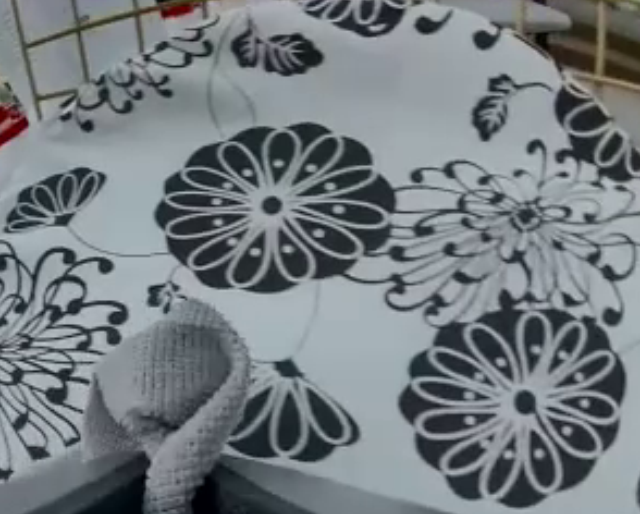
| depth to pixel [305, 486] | 3.0 inches. |
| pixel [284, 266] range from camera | 5.6 inches. |
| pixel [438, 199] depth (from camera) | 5.8 inches. |
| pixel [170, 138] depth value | 6.1 inches. |
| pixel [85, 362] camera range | 4.5 inches. |
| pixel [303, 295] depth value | 5.5 inches. |
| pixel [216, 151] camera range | 6.2 inches. |
